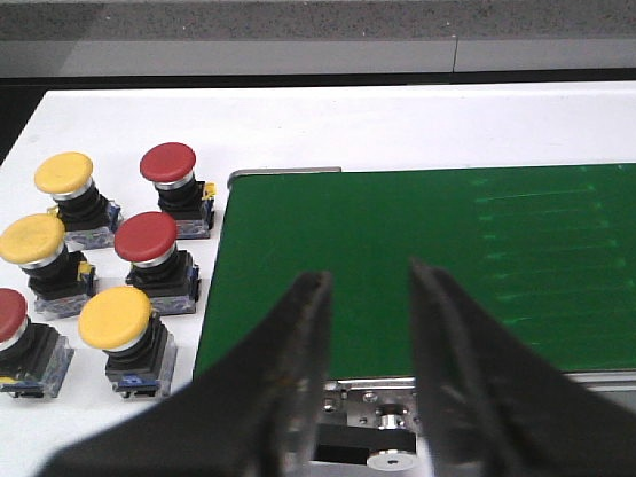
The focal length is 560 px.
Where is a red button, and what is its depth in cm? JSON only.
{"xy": [166, 162], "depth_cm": 39.4}
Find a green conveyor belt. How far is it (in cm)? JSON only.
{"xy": [602, 262], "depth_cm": 33.7}
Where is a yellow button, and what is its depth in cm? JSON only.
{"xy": [34, 236], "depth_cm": 34.9}
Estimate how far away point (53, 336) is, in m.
0.354
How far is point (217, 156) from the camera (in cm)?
50.3
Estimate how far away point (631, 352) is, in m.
0.297
